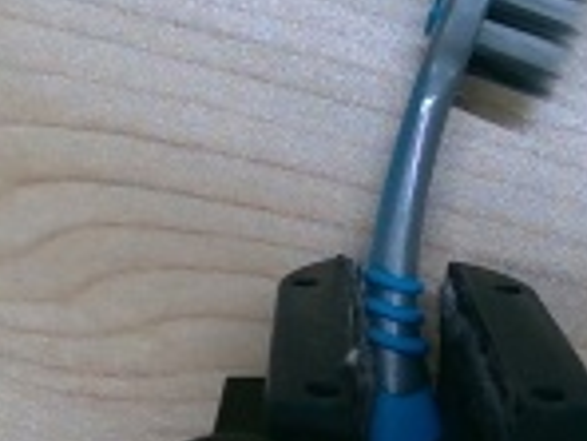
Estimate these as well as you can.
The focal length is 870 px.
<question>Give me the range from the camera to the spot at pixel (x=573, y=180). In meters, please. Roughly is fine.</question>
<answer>0.11 meters</answer>
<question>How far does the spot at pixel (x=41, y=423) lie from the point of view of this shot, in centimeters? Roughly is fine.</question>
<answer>11 centimeters</answer>
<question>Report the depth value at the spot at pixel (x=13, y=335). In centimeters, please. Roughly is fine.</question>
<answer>11 centimeters</answer>
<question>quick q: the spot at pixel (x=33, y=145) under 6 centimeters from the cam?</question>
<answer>No</answer>
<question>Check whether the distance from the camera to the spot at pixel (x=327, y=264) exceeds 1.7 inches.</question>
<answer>Yes</answer>
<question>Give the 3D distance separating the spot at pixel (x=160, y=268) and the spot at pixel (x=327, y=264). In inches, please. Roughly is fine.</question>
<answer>1 inch</answer>
